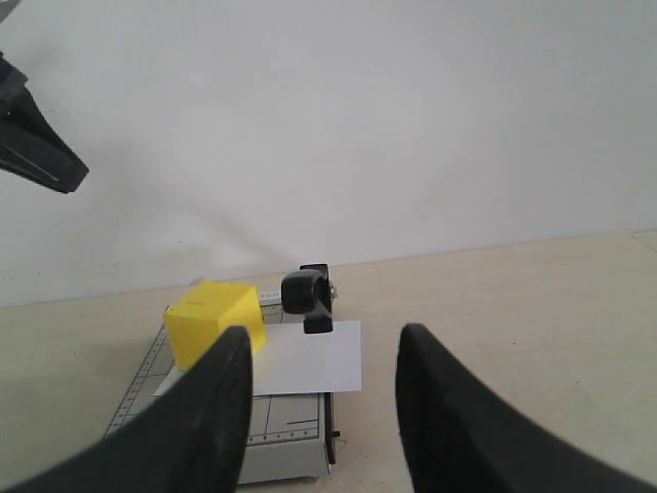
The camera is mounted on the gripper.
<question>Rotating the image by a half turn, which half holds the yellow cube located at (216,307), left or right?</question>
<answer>right</answer>
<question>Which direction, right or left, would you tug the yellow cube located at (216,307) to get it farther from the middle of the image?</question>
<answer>left</answer>
